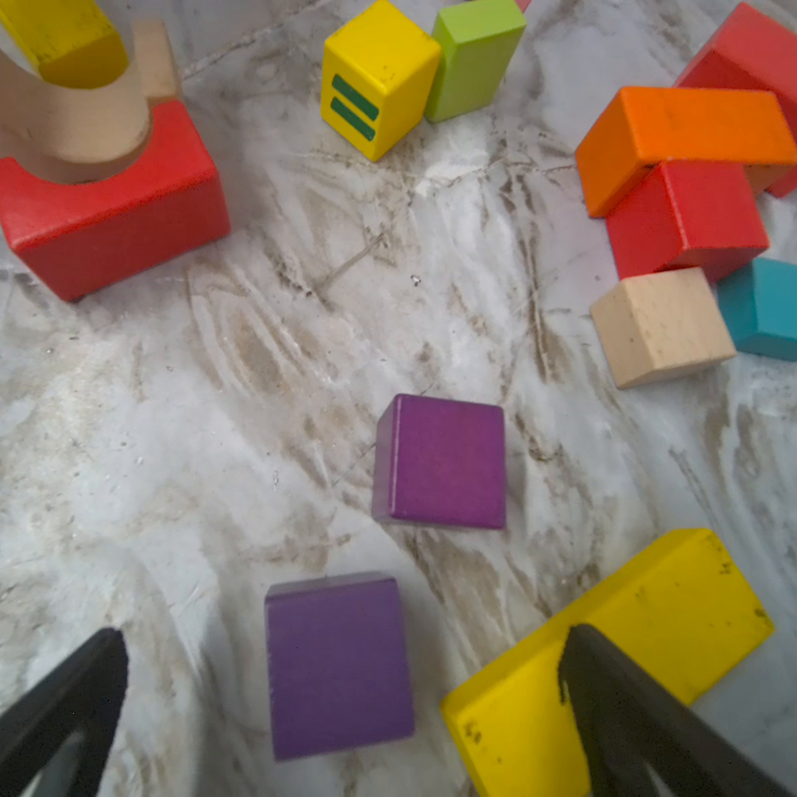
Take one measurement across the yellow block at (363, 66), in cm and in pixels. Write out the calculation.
Physical size ≈ 4.0 cm
Endpoints: (330, 37), (422, 117)
Apparent size = √((422 − 330)² + (117 − 37)²) = 122 px
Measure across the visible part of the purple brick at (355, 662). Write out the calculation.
Physical size ≈ 3.0 cm
Endpoints: (267, 672), (407, 657)
Apparent size = √((407 − 267)² + (672 − 657)²) = 141 px
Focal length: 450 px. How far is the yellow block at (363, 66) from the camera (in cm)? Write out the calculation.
Depth = focal length × physical size ÷ apparent size = 450 × 4.0 ÷ 122 = 14.8 cm
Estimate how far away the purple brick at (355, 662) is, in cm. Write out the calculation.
Depth = focal length × physical size ÷ apparent size = 450 × 3.0 ÷ 141 = 9.6 cm
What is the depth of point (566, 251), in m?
0.165
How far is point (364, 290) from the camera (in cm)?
15.3
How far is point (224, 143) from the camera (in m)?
0.163
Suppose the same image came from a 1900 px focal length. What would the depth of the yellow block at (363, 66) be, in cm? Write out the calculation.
Depth = focal length × physical size ÷ apparent size = 1900 × 4.0 ÷ 122 = 62.3 cm
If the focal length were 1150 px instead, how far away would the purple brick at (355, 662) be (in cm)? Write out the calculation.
Depth = focal length × physical size ÷ apparent size = 1150 × 3.0 ÷ 141 = 24.5 cm
